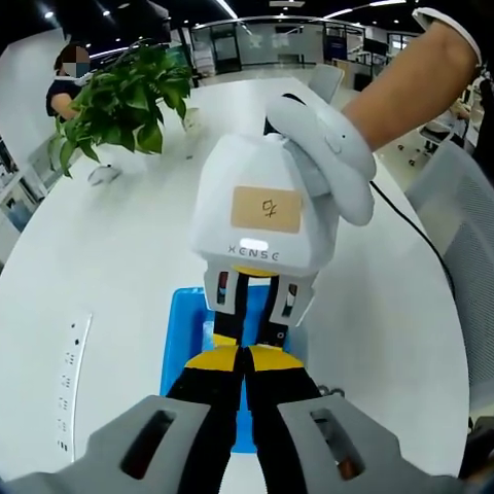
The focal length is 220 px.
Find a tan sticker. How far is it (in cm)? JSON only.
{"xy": [273, 210], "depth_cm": 7.9}
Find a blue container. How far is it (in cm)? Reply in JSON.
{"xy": [190, 318], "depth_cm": 24.8}
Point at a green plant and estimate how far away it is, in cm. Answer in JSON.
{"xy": [119, 113], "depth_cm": 34.0}
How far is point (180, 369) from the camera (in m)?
0.201
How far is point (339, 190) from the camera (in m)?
0.075
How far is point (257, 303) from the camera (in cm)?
24.1
